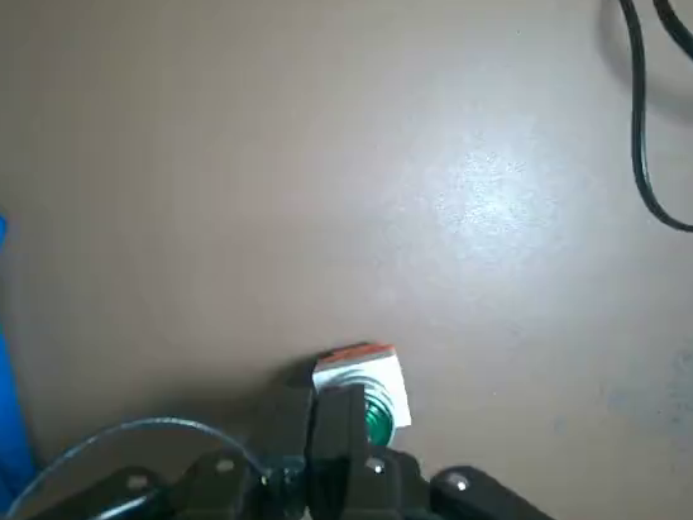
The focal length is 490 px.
Looking through the camera, the green button located at (378, 419) is about 189 mm away.
Looking through the camera, the spot at (510, 290) is about 244 mm away.
Looking through the camera, the spot at (151, 80) is about 238 mm away.
